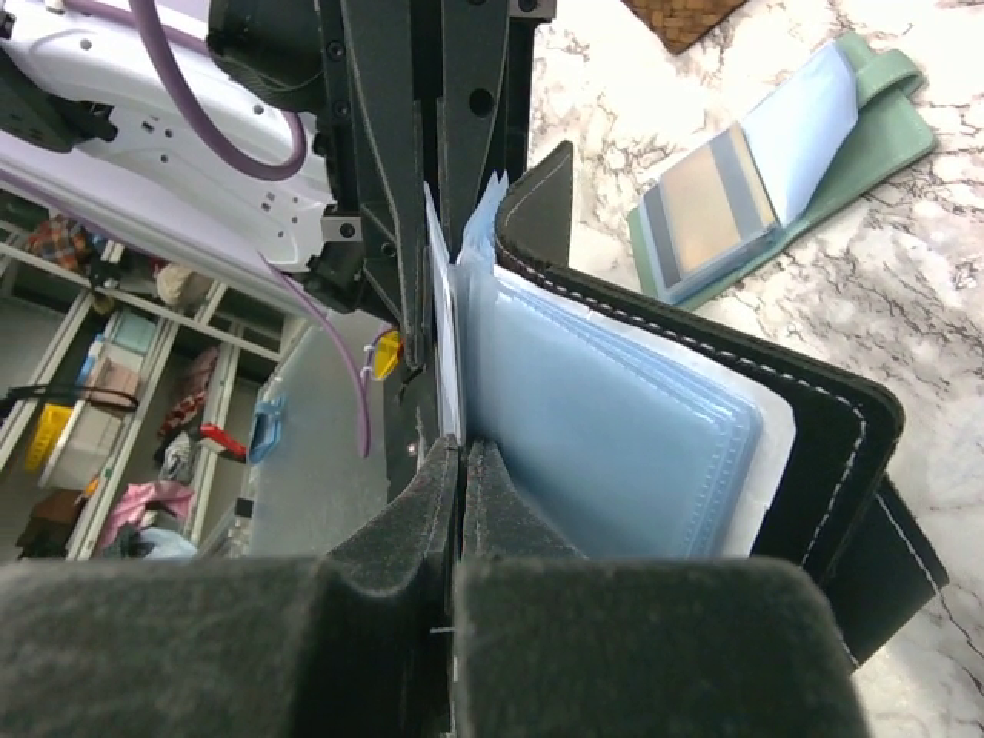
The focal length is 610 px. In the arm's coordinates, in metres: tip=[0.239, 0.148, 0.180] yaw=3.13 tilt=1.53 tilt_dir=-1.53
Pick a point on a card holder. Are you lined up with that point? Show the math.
Card holder: at (849, 418)
Where the gripper would land if it went straight down: (473, 452)
Offset right in the image ≈ 0.082 m
Offset up in the image ≈ -0.030 m (measured parallel to the ground, though from here the point appears above the landing spot)
Image right, in the arm's axes = (cos(yaw), sin(yaw)) = (cos(3.13), sin(3.13)) = (-1.000, 0.012)
Image up, in the arm's axes = (-sin(yaw), cos(yaw)) = (-0.012, -1.000)
Move = offset right × image right + offset up × image up = 0.082 × (-1.000, 0.012) + (-0.030) × (-0.012, -1.000) = (-0.082, 0.031) m
New position = tip + move = (0.239, 0.148) + (-0.082, 0.031) = (0.157, 0.179) m
Length of the move = √((-0.082)² + 0.031²) = 0.088 m
Lined up (within 0.02 m)? 0.088 ≥ 0.02, so no
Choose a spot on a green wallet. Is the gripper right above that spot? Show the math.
Green wallet: at (889, 137)
Where the gripper would land if it went straight down: (473, 452)
Offset right in the image ≈ 0.100 m
Offset up in the image ≈ 0.177 m
Image right, in the arm's axes = (cos(yaw), sin(yaw)) = (cos(3.13), sin(3.13)) = (-1.000, 0.012)
Image up, in the arm's axes = (-sin(yaw), cos(yaw)) = (-0.012, -1.000)
Move = offset right × image right + offset up × image up = 0.100 × (-1.000, 0.012) + 0.177 × (-0.012, -1.000) = (-0.102, -0.176) m
New position = tip + move = (0.239, 0.148) + (-0.102, -0.176) = (0.137, -0.028) m
Length of the move = √((-0.102)² + (-0.176)²) = 0.203 m
Lined up (within 0.02 m)? 0.203 ≥ 0.02, so no
